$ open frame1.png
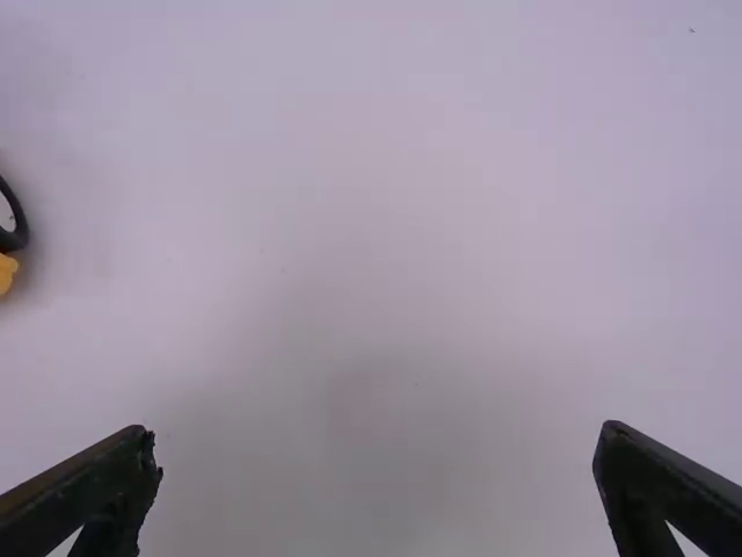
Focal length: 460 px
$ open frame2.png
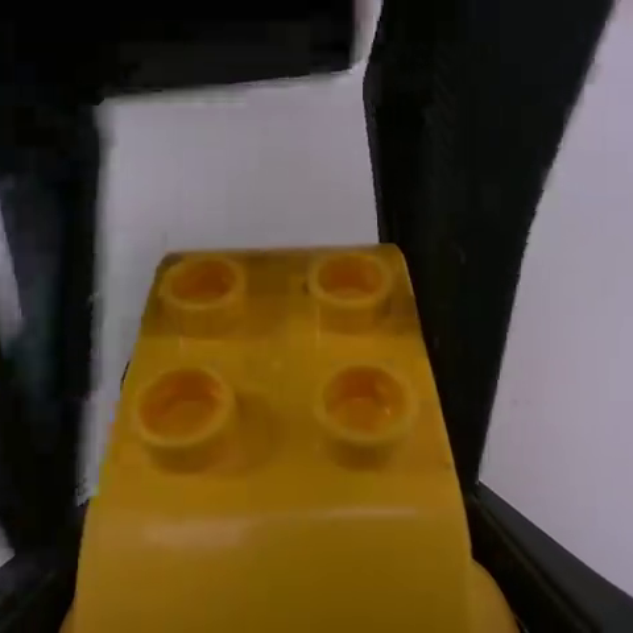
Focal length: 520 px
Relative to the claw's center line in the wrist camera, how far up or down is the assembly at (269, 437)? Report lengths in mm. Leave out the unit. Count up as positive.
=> 33
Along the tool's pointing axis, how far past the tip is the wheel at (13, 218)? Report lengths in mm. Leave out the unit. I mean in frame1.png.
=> 52
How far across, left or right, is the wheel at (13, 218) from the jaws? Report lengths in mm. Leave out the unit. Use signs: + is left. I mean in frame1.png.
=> 103
